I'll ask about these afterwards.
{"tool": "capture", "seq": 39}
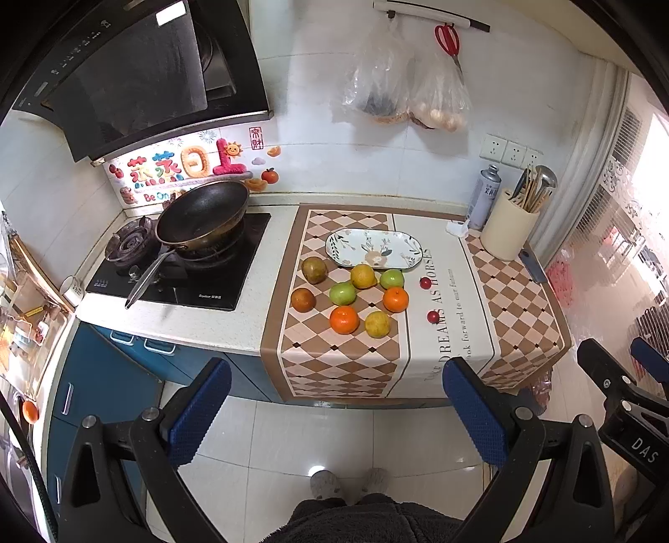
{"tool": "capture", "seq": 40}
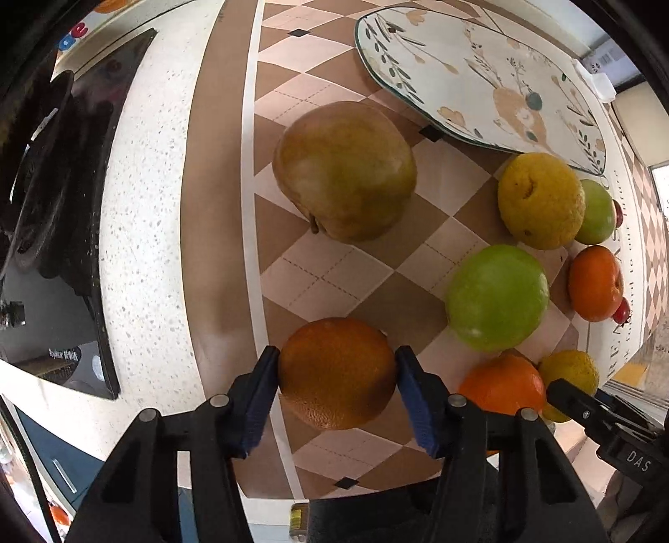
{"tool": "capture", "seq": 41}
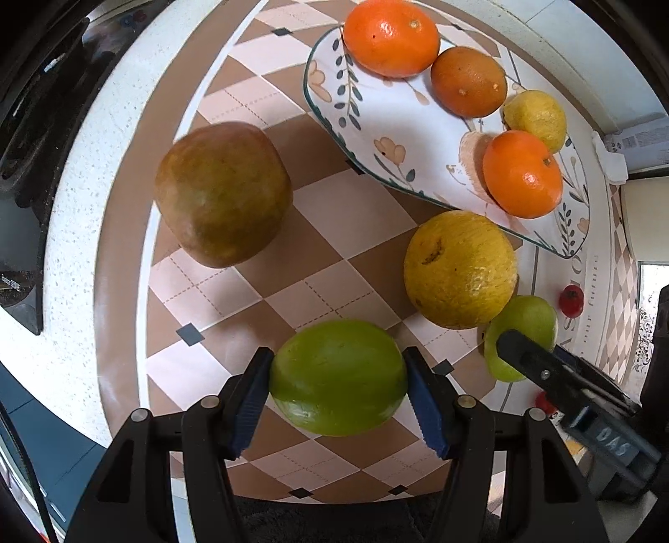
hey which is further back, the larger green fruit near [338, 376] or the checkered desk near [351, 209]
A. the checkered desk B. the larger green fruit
A
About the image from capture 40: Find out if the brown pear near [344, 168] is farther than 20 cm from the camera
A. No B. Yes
A
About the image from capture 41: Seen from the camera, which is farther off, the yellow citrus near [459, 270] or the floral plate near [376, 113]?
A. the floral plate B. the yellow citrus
A
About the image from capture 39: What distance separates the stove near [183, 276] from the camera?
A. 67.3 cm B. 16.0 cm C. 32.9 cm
A
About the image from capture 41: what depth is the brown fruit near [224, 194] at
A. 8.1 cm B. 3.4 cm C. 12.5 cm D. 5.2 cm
A
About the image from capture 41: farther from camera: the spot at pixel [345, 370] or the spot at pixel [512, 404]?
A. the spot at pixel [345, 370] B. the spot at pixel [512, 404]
B
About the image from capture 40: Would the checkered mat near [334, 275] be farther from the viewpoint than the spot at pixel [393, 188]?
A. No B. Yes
B
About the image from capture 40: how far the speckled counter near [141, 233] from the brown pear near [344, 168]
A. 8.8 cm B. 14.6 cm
B
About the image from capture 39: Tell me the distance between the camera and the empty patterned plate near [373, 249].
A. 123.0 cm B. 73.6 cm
B
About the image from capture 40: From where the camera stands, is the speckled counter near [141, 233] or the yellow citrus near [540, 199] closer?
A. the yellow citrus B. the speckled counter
A
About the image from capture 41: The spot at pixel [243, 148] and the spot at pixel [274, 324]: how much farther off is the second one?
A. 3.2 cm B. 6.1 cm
B
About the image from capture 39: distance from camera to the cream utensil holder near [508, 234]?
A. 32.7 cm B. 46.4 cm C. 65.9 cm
C
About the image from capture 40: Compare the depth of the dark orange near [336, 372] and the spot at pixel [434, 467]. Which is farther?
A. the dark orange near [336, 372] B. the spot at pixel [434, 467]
B
